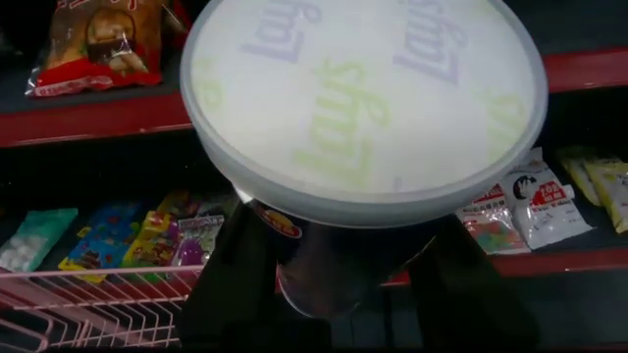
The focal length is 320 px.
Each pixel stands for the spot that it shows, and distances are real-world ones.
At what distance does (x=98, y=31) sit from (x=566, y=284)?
4.205 ft

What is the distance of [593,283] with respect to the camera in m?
0.963

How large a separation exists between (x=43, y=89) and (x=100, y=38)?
10.7 centimetres

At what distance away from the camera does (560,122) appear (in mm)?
772

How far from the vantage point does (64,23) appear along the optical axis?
42.2cm

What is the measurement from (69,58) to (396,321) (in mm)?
960

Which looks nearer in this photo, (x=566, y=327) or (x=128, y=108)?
(x=128, y=108)

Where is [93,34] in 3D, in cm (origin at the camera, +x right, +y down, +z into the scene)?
(-27.8, -19.0, 39.9)

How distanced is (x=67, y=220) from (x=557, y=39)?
42.69 inches

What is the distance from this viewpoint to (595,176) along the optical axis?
0.724 m

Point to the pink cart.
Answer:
[98, 293]

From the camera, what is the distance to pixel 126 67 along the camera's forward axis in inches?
15.49

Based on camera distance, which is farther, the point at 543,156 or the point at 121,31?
the point at 543,156

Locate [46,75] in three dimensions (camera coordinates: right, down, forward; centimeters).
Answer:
(-34.8, -14.2, 41.1)

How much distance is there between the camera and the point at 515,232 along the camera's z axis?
646 mm

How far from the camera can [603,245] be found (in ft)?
2.072

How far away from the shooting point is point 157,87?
389 millimetres

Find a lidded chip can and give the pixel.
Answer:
[363,98]

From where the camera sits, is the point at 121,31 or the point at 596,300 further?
the point at 596,300
